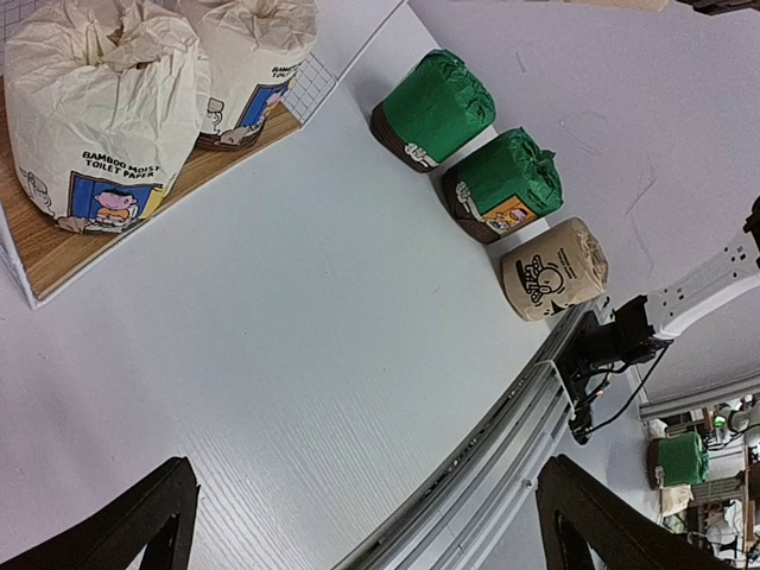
**Would the beige roll @ (558, 270) need a longer hook than the white roll @ (109, 80) to pull it in to the camera?**
yes

**Switching this landscape shot to portrait by rotating it 90 degrees to the right, is the beige roll @ (558, 270) below or above the white roll @ (109, 80)?**
below

**To put the beige roll @ (558, 270) at the image centre by turning the camera, should the camera turn right or left?**
right

**A gripper starting at the camera moves straight at a fixed speed. Which of the white roll @ (109, 80) or the beige roll @ (558, 270) takes more time to reach?**
the beige roll

**Suppose the picture were reflected as in a mirror. Where would the white roll @ (109, 80) sit relative to the gripper, left or right?**
right

